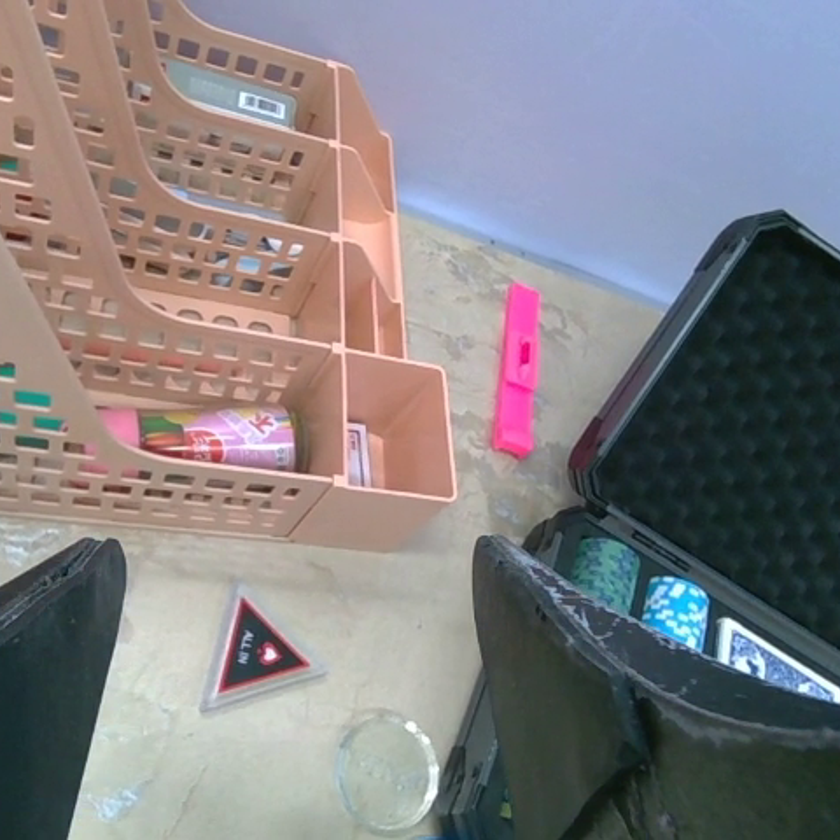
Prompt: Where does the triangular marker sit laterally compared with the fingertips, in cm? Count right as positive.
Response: -3

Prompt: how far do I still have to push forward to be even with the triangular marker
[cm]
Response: 10

